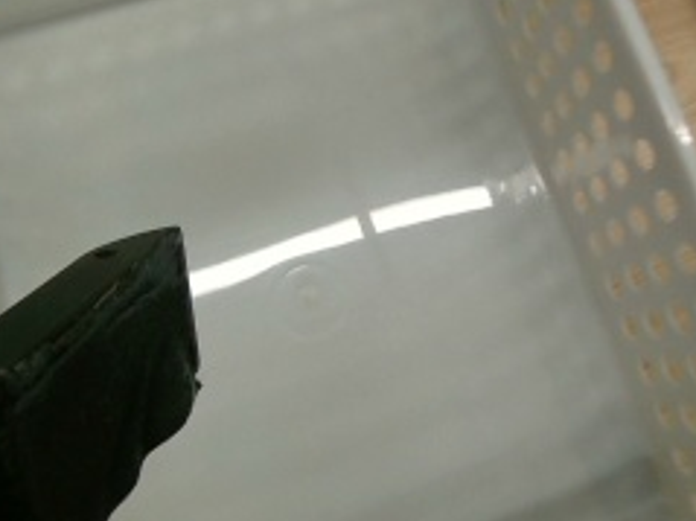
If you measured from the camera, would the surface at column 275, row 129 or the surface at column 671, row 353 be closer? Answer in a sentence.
The surface at column 671, row 353 is the nearer one.

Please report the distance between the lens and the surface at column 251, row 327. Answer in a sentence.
It's roughly 22.3 centimetres from the lens.

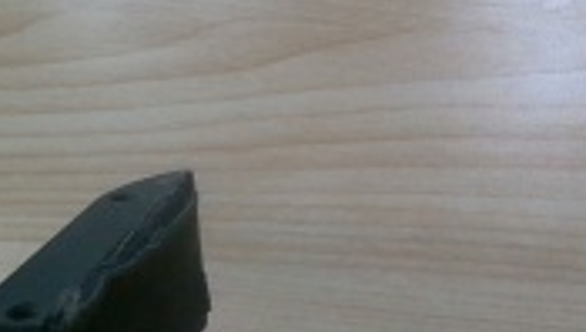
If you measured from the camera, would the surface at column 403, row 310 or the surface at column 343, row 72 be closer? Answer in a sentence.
The surface at column 403, row 310 is the nearer one.

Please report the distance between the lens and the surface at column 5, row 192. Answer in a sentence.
It's roughly 18.1 centimetres from the lens.

